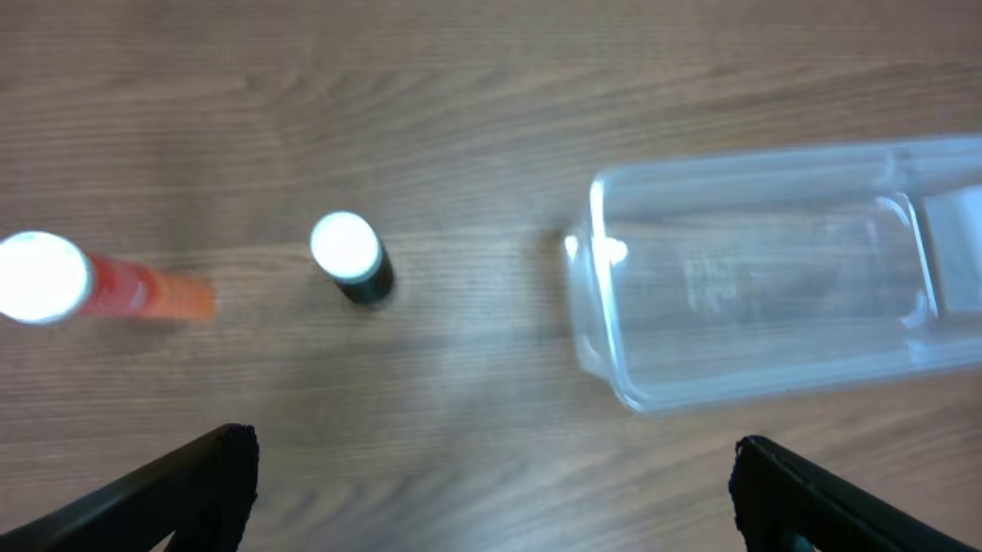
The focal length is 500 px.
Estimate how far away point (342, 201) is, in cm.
34.3
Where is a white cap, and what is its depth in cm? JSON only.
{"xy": [46, 281], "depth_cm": 19.2}
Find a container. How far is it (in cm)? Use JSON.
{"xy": [775, 267], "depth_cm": 38.0}
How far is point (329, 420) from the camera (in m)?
0.325
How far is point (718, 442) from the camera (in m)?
0.358
